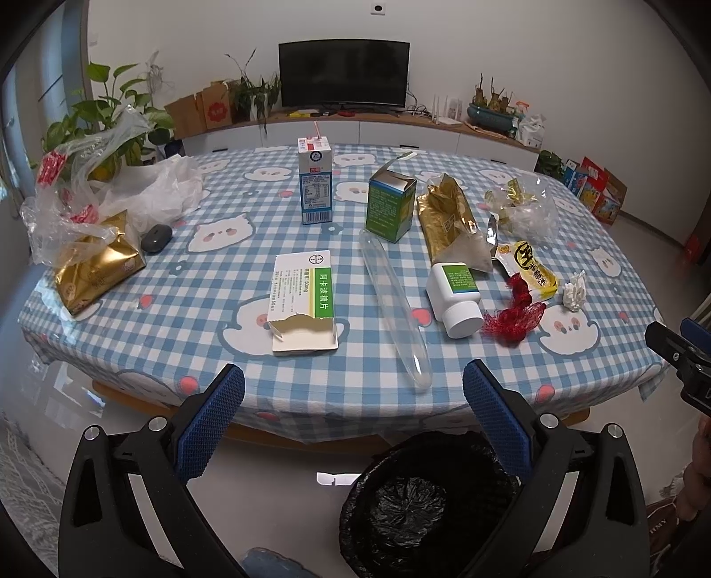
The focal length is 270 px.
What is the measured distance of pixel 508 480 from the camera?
30.5 centimetres

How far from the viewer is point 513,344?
24.7cm

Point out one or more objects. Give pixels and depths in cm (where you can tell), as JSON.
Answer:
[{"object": "clear plastic tube", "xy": [393, 307]}, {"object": "milk carton", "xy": [316, 180], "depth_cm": 32.5}, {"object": "green box", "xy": [390, 207], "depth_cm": 31.3}, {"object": "black-lined trash bin", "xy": [418, 503], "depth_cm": 47.6}, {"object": "gold foil bag", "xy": [449, 222]}, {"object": "torn medicine box", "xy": [305, 300], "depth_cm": 25.1}]

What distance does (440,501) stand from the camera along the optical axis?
472 millimetres

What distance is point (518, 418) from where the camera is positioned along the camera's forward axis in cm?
6.6

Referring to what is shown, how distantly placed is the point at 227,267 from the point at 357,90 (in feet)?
4.85

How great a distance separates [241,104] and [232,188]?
1222 mm

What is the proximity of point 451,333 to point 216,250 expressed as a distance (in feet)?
1.00

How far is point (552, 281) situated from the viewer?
294 millimetres

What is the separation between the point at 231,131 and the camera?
129.7 cm

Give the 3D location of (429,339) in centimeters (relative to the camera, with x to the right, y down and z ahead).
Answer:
(7.3, 4.6, 25.2)

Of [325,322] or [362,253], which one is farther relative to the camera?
[362,253]

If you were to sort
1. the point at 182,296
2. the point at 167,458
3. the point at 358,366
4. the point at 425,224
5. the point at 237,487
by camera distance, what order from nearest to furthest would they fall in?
the point at 167,458 < the point at 358,366 < the point at 182,296 < the point at 425,224 < the point at 237,487

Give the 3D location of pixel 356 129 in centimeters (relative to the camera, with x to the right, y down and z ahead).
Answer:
(1.7, -89.3, 131.4)

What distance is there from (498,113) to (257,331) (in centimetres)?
174.9

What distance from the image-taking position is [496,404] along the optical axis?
78mm

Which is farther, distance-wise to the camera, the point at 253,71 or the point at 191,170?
the point at 253,71

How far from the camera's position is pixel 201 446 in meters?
0.07
